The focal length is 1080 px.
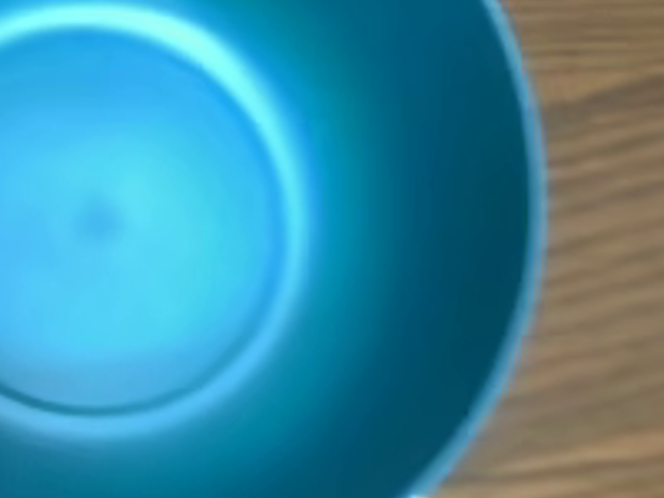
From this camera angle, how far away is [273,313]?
0.267m

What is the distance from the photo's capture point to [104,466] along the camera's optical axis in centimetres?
24.3

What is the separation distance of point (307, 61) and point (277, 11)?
1.4 cm

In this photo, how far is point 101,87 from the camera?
0.264 meters

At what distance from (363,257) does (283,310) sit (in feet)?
0.079

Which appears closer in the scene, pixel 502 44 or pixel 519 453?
pixel 502 44

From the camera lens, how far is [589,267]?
1.154 ft

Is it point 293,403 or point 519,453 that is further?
point 519,453

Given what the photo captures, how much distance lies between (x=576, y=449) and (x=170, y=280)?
148 millimetres

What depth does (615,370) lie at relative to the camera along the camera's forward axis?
1.142ft

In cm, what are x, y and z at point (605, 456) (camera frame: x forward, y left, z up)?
(34.1, -8.7, -6.6)

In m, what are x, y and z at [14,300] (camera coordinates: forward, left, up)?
(0.250, 0.074, -0.012)

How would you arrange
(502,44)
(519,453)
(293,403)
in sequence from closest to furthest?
(502,44) → (293,403) → (519,453)

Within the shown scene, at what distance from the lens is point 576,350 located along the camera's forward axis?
344 mm

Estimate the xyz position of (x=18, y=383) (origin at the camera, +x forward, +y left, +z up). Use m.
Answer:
(0.247, 0.073, -0.031)

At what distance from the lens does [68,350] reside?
0.253 metres

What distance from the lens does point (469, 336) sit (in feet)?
0.748

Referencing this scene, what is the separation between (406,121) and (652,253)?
142 mm

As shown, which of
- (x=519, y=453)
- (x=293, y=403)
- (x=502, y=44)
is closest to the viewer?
(x=502, y=44)

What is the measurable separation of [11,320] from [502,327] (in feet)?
0.371

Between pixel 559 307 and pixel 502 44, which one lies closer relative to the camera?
pixel 502 44

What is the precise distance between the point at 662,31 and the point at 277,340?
19.9 cm

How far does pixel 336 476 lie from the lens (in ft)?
0.735
